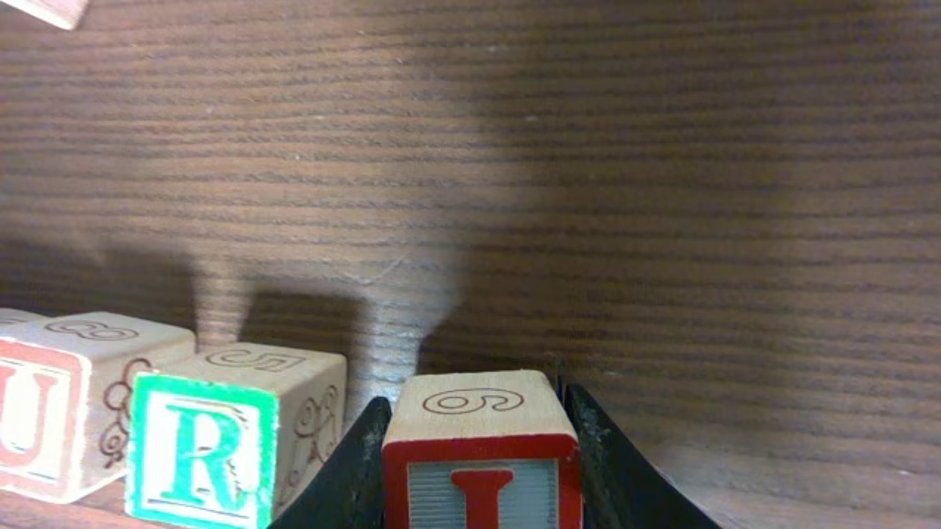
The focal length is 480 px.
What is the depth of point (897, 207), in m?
0.094
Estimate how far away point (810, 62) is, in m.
0.096
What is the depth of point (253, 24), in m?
0.115
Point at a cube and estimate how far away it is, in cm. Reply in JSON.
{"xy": [224, 468], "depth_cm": 8.5}
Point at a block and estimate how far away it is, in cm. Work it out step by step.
Position in the image: (481, 441)
Opposite edges: (383, 449), (578, 449)
Apparent span = 578 − 383 = 195 px
Physical span ≈ 3.0 cm
Depth = focal length × physical span ÷ apparent span = 480 × 3.0 ÷ 195 = 7.4 cm
